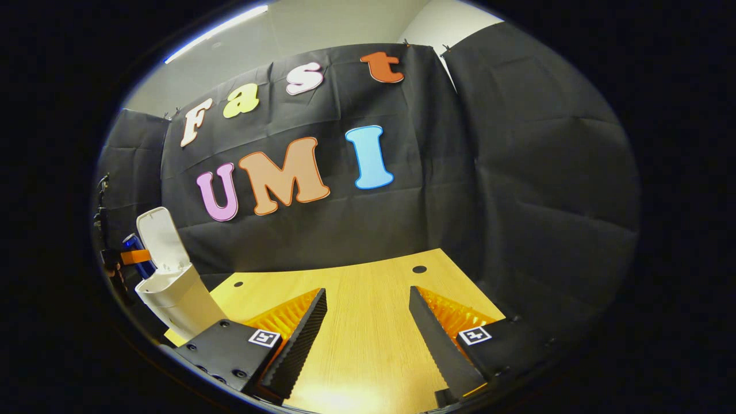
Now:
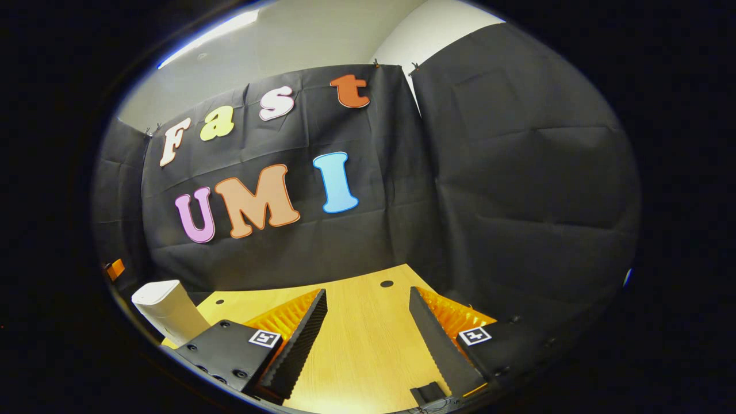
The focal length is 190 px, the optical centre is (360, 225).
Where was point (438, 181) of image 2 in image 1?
[477, 162]
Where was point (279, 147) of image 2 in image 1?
[308, 120]
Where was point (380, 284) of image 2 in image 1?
[413, 269]
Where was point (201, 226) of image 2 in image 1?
[223, 204]
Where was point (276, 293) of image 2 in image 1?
[299, 276]
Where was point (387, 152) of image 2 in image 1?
[425, 129]
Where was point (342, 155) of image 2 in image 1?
[377, 129]
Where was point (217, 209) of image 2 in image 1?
[241, 185]
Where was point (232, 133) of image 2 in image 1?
[257, 108]
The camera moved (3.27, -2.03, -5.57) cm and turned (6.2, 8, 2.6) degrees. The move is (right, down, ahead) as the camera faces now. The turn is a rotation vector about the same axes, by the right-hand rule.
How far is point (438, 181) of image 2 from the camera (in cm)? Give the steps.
Match in image 1: (477, 162)
Lens distortion: too large to triangulate
Depth ≈ 93.5 cm
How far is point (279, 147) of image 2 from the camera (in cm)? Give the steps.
Match in image 1: (308, 120)
Lens distortion: too large to triangulate
Depth ≈ 78.2 cm
